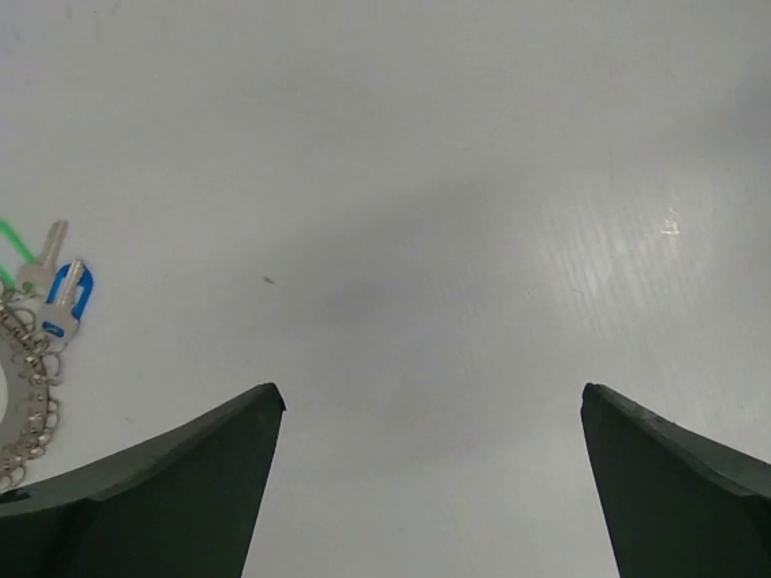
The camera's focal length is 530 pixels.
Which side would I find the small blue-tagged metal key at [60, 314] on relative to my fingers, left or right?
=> left
